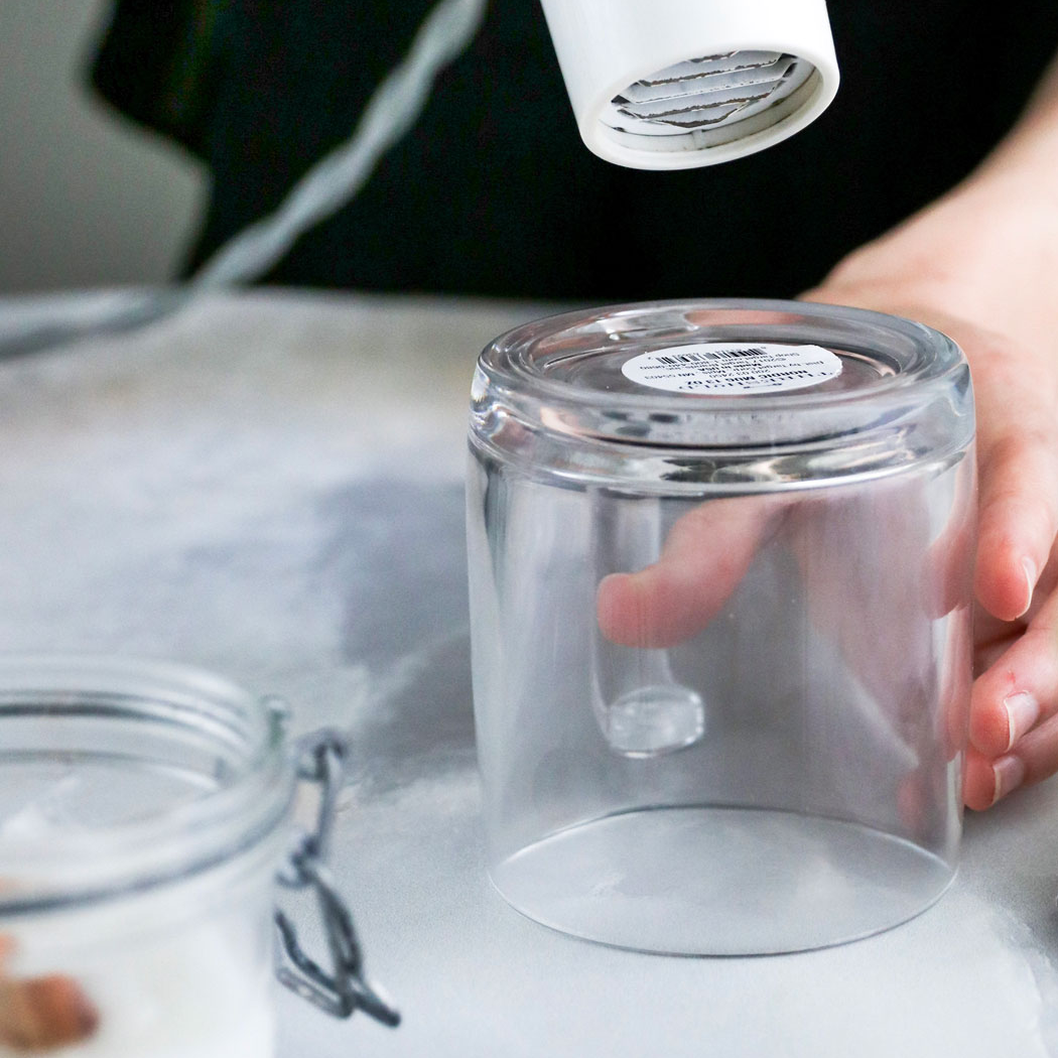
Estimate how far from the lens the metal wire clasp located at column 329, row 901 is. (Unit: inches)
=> About 19.8 in.
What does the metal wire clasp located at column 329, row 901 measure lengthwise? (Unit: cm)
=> About 4.7 cm.
